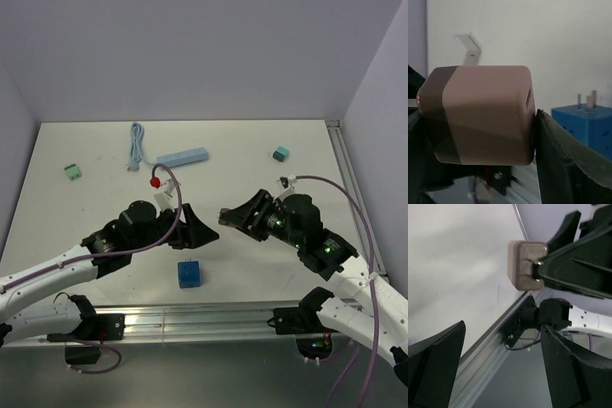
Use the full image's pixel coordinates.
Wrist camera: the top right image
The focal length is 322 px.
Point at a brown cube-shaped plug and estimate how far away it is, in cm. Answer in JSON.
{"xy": [482, 113], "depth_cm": 12.5}
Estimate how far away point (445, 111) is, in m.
0.128
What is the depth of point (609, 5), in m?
0.344
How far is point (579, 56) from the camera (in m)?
0.386
